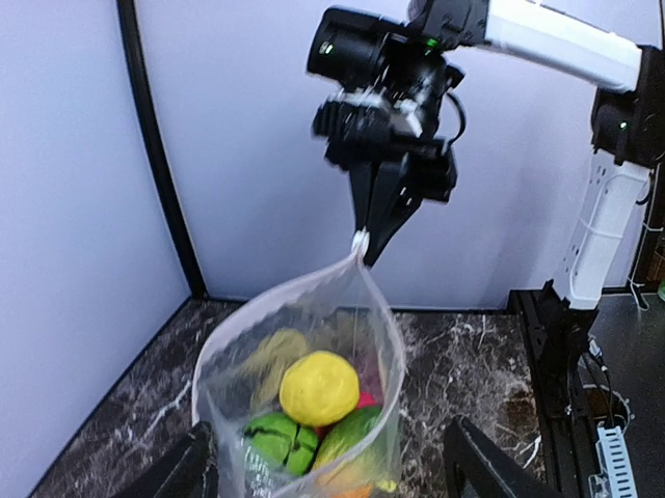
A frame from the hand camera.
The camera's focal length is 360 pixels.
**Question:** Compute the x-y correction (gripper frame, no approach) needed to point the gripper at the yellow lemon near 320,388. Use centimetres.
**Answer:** left: 0.6 centimetres, down: 14.1 centimetres

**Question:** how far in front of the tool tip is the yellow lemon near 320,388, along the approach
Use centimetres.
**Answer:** 15.7 centimetres

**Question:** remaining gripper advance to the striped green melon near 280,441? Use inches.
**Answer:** 4.8 inches

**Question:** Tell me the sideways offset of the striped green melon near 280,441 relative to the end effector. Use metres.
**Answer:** left: 0.041 metres

